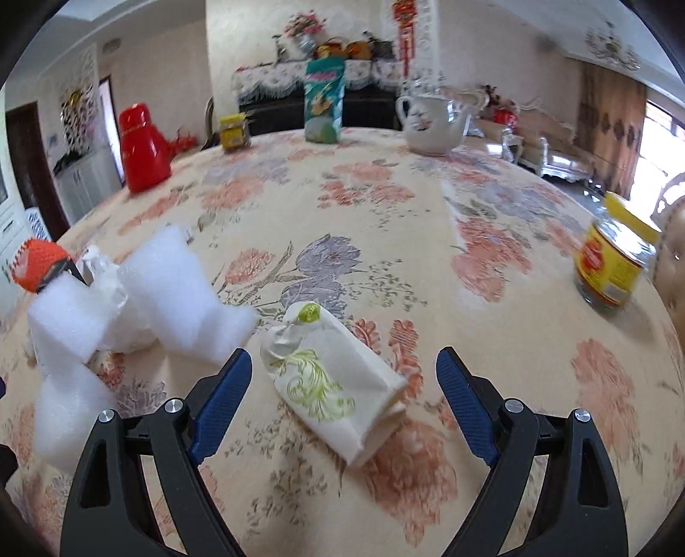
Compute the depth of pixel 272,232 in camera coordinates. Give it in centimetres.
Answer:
29.3 cm or so.
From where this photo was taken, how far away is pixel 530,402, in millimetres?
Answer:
Estimated at 131 mm.
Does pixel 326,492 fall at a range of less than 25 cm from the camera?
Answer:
Yes
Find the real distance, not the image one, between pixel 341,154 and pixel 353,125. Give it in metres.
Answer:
Around 1.959 m.
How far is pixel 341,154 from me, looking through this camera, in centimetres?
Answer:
It's about 52.8 cm away.
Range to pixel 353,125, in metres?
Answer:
Roughly 2.104 m from the viewpoint.
